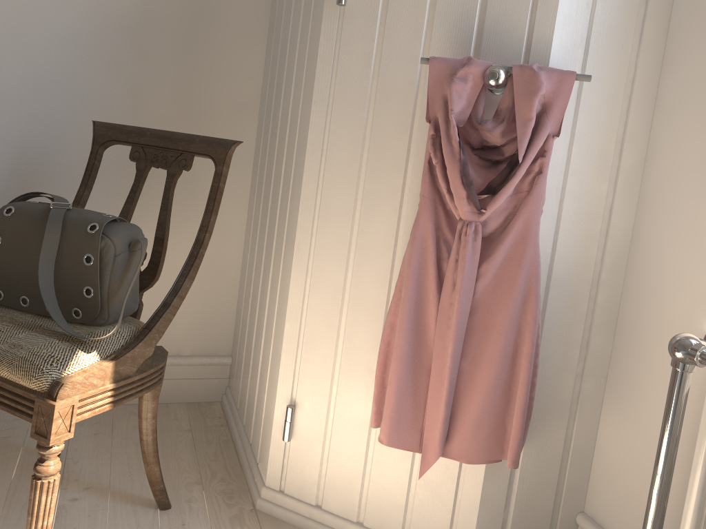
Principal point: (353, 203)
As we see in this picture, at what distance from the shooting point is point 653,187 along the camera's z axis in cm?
128

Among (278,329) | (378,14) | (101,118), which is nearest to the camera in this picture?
(378,14)

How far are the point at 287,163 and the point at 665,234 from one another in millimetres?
888

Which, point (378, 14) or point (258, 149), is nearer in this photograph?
point (378, 14)

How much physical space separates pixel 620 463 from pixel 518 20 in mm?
958

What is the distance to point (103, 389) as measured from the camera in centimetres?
113

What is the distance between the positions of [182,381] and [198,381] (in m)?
0.05

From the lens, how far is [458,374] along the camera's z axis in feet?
4.11

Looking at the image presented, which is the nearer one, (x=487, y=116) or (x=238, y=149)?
(x=487, y=116)

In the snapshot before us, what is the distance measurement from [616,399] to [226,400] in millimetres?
1223

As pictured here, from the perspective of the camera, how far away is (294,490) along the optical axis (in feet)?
4.82

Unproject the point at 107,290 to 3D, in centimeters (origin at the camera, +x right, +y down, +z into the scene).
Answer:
(-49, 17, 121)

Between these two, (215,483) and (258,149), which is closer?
(215,483)

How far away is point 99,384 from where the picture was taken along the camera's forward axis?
3.69 ft

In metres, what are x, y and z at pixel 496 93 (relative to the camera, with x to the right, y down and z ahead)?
(0.29, -0.22, 1.23)

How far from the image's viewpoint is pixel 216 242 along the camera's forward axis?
1989mm

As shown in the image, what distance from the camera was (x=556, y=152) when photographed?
1.23 metres

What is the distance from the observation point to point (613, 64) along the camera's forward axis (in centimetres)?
125

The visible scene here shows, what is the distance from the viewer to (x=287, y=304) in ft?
4.78

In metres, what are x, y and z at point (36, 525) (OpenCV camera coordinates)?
(-0.54, 0.55, 1.04)

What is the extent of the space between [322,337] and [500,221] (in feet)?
1.65

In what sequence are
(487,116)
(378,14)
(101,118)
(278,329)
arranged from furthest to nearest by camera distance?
(101,118), (278,329), (378,14), (487,116)

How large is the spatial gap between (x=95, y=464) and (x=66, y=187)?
0.79m
